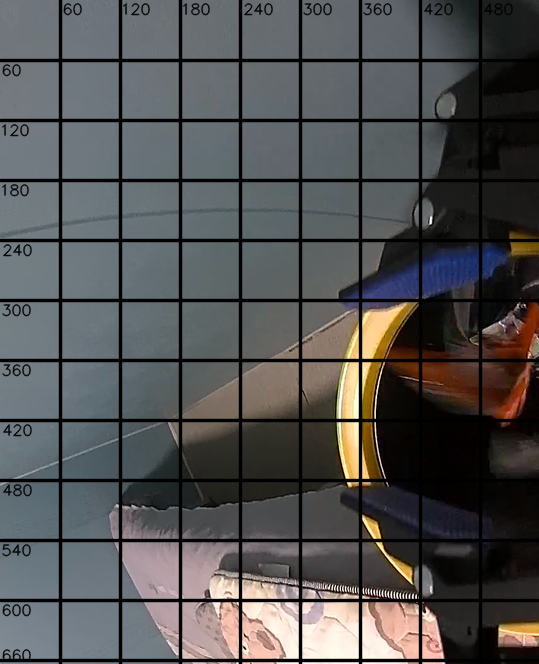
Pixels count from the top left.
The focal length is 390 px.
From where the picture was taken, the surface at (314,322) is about thirty-four inches away.
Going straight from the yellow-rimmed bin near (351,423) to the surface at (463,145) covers nine inches.
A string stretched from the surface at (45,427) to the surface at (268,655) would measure twenty-four inches.
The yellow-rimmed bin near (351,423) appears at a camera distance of eleven inches.
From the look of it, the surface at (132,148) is six inches from the camera.
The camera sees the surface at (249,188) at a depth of ten inches.
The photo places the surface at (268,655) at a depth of nineteen inches.
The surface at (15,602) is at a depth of thirty-nine inches.
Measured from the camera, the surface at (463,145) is three inches away.
